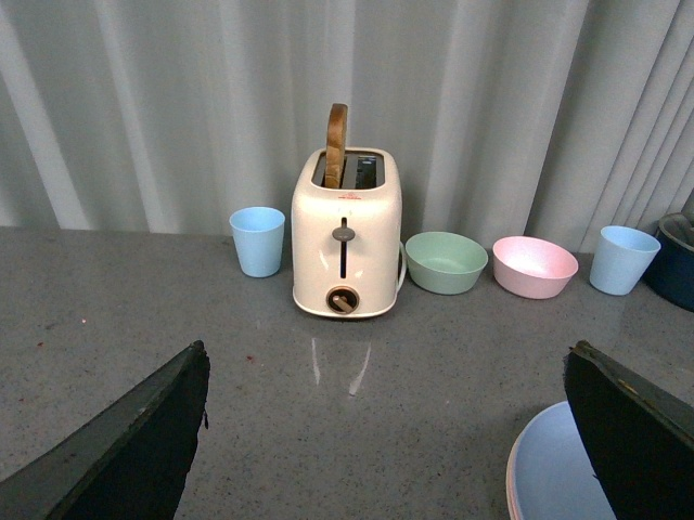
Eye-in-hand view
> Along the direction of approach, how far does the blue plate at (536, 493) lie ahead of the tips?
Roughly 0.133 m ahead of the tips.
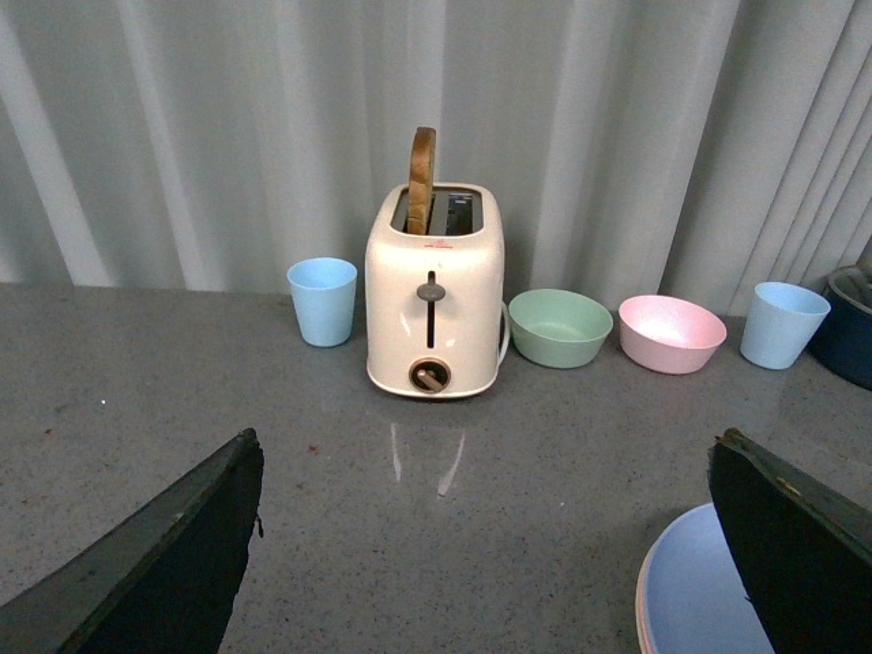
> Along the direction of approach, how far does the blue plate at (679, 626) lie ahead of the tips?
Roughly 0.130 m ahead of the tips.
